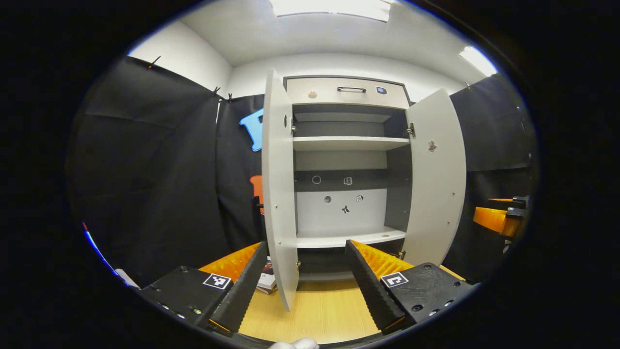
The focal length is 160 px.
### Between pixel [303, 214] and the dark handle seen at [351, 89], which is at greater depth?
pixel [303, 214]

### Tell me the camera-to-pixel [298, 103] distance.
43.3 centimeters

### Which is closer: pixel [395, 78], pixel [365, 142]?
pixel [365, 142]

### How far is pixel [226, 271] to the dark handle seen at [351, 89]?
57.2 centimeters

